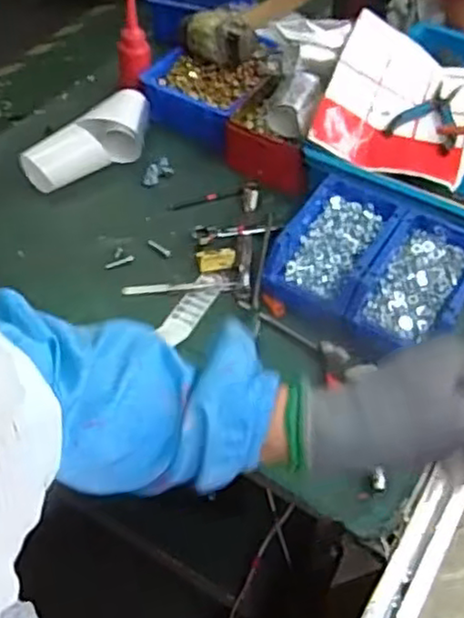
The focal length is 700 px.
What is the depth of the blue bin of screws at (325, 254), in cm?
79.2
